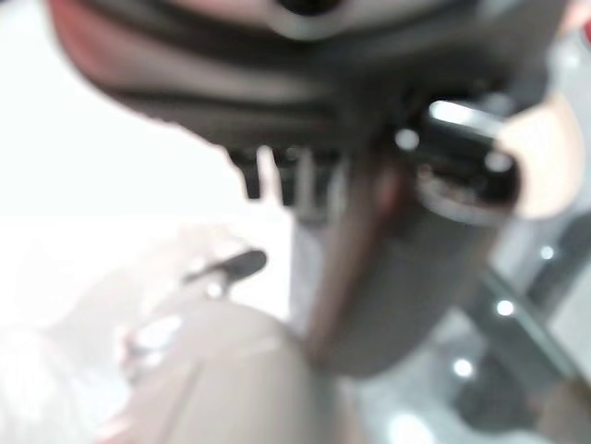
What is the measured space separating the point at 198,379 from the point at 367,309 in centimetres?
9.8

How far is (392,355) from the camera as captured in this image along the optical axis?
3.08 inches

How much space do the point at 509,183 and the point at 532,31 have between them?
2.4 cm

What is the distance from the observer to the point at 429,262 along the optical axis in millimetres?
61

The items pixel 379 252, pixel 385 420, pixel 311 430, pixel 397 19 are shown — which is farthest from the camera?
pixel 385 420

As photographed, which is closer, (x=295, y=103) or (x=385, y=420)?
(x=295, y=103)

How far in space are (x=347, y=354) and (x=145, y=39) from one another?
83 millimetres

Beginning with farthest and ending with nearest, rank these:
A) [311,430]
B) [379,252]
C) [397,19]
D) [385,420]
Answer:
[385,420] → [311,430] → [379,252] → [397,19]

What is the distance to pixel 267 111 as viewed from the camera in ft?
0.17

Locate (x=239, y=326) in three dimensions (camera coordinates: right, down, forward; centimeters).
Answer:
(-3.8, 5.0, 15.0)

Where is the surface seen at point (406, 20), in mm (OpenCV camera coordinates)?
(13, -29, 38)

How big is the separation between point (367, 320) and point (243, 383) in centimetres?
7.5

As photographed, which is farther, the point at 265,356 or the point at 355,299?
the point at 265,356

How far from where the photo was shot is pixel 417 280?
0.208ft

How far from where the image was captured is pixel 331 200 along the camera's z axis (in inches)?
4.12

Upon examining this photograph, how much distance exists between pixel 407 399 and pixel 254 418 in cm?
18.5

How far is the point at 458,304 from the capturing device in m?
0.07

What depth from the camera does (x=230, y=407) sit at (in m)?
0.11

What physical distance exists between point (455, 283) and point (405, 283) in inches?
0.42

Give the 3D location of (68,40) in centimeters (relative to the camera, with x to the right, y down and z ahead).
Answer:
(-4.0, -3.2, 4.5)

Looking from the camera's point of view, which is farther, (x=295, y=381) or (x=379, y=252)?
(x=295, y=381)

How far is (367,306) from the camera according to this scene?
70 mm

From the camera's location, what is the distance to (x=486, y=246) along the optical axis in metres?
0.06
